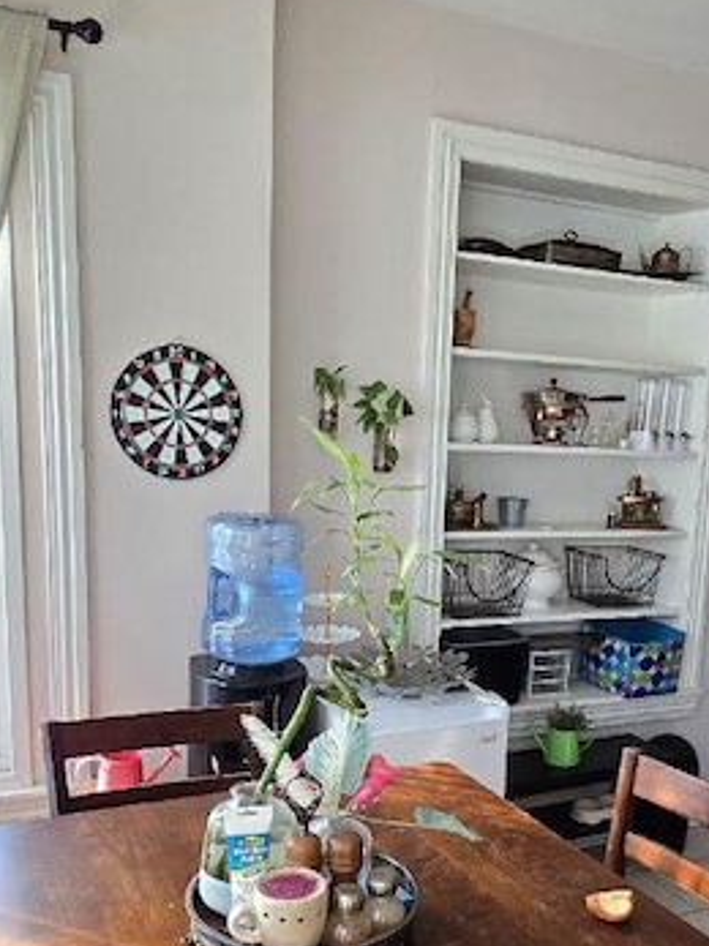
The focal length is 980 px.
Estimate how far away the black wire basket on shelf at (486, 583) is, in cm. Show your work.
Edges: (441, 578), (530, 578)
Physical span ≈ 31.9 cm
Span in the image = 530 - 441 = 89 px
Depth = focal length × physical span / span in the image = 980 × 31.9 / 89 = 351.3 cm
